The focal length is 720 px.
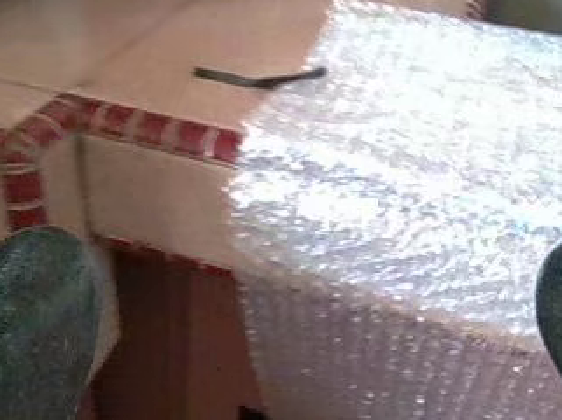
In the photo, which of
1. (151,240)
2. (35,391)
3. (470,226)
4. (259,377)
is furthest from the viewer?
(259,377)

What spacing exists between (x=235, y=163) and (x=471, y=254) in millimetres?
108

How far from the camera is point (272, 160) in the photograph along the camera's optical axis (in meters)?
0.306

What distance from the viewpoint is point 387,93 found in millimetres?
343

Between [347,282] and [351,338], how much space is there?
0.156ft

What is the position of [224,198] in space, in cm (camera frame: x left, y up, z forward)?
(2.5, 0.5, 32.5)

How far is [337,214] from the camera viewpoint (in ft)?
0.992

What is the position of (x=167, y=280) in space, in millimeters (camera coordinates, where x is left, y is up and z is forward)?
(64, -40, 402)

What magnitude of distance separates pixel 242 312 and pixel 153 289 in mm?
57

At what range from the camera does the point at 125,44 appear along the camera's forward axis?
15.94 inches

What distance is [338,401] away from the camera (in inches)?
15.74

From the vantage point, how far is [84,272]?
3.73 inches

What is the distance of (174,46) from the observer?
40.7 centimetres

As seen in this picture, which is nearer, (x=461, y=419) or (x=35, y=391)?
(x=35, y=391)

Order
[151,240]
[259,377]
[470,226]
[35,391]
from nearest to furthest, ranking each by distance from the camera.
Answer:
[35,391] < [470,226] < [151,240] < [259,377]

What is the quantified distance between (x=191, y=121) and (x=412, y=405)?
185 millimetres

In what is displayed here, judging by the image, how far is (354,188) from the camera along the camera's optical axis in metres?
0.297

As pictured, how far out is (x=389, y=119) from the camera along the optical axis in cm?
32.4

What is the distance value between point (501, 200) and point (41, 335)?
0.766 feet

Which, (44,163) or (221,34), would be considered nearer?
(44,163)

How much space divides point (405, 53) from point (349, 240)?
0.124 m

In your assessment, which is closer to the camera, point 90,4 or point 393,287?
point 393,287

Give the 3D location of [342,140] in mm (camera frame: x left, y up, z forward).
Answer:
(-26, 30, 308)
